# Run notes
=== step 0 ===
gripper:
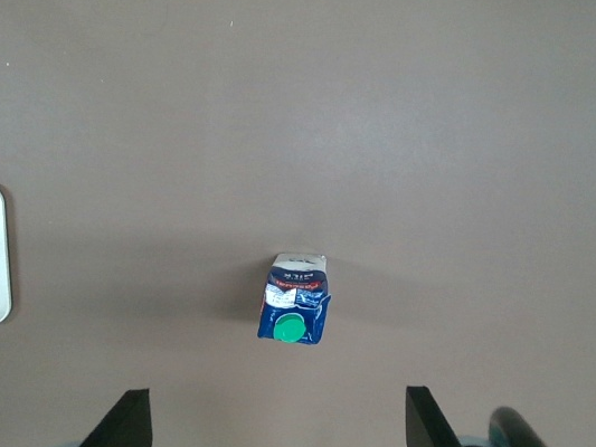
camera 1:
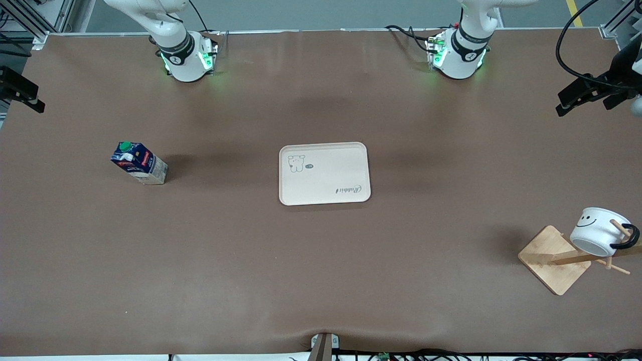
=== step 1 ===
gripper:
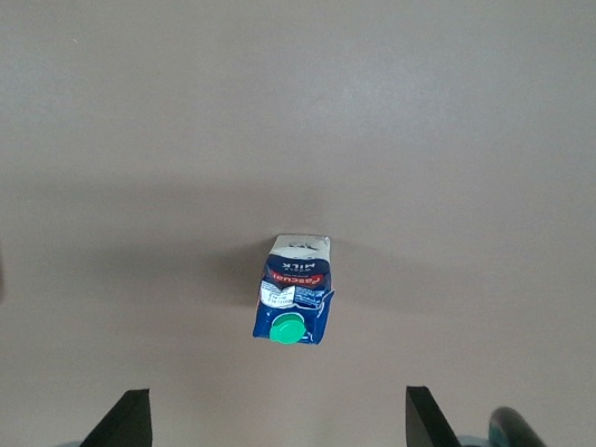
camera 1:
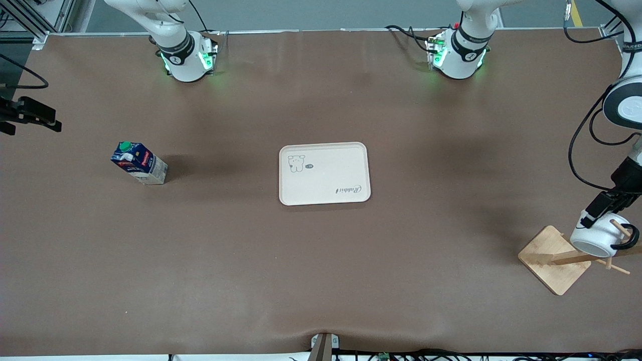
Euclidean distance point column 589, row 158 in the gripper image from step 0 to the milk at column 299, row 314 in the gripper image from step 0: 52 cm.
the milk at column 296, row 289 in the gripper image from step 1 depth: 41 cm.
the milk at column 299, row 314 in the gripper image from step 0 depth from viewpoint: 46 cm.
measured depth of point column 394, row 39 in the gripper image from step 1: 55 cm.
